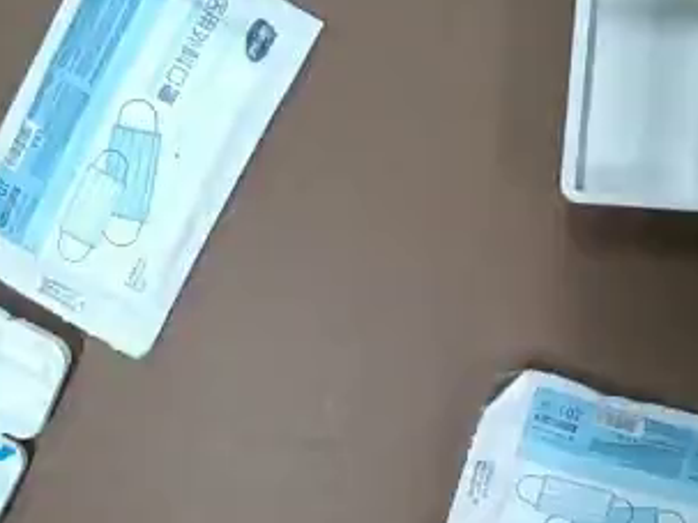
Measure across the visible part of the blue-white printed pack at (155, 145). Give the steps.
True size ≈ 14.6 cm
Endpoints: (25, 76), (234, 188)
Apparent size = √((234 - 25)² + (188 - 76)²) = 237 px
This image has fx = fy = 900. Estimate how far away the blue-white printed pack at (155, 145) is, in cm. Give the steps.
Depth = focal length × true size / apparent size = 900 × 14.6 / 237 = 55.4 cm
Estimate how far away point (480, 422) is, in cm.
58.4
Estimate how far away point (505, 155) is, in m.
0.567
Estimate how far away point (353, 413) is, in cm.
59.4
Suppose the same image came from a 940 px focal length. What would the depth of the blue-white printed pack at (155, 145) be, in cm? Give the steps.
Depth = focal length × true size / apparent size = 940 × 14.6 / 237 = 57.9 cm
